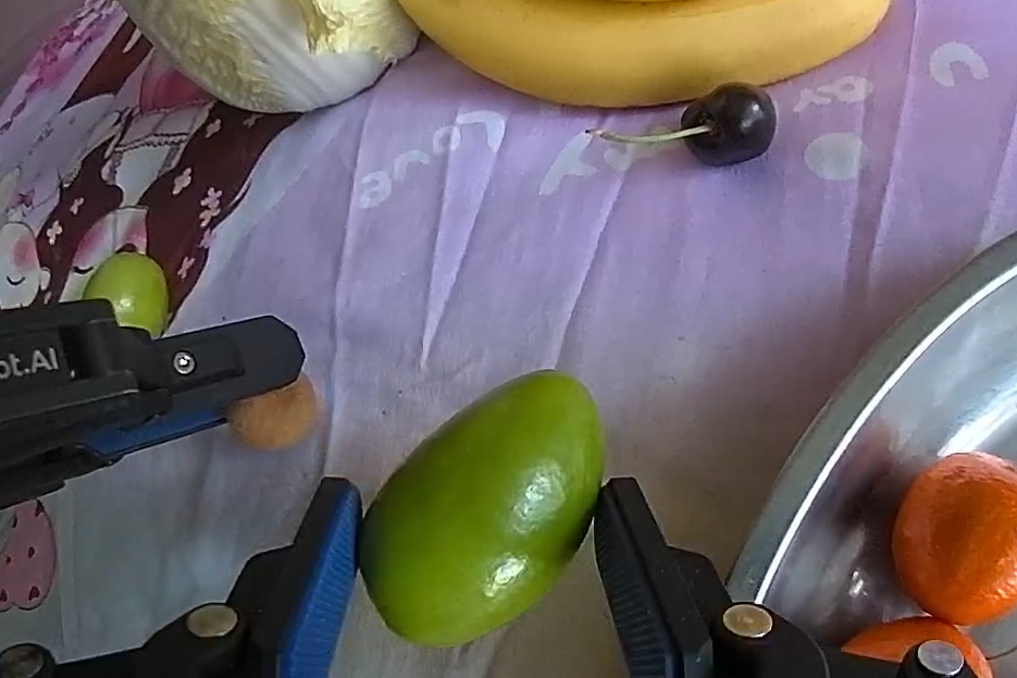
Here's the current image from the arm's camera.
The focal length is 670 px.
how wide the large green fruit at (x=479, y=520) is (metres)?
Edge to edge, the large green fruit at (x=479, y=520) spans 0.033 m.
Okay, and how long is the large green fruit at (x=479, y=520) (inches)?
Based on the photo, the length of the large green fruit at (x=479, y=520) is estimated at 2.0 in.
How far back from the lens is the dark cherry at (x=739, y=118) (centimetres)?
Seen from the camera, the dark cherry at (x=739, y=118) lies at a depth of 16.1 cm.
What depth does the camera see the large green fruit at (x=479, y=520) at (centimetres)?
Seen from the camera, the large green fruit at (x=479, y=520) lies at a depth of 10.4 cm.
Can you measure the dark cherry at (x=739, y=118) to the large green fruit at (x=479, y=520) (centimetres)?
The 3D distance between the dark cherry at (x=739, y=118) and the large green fruit at (x=479, y=520) comes to 12.4 cm.
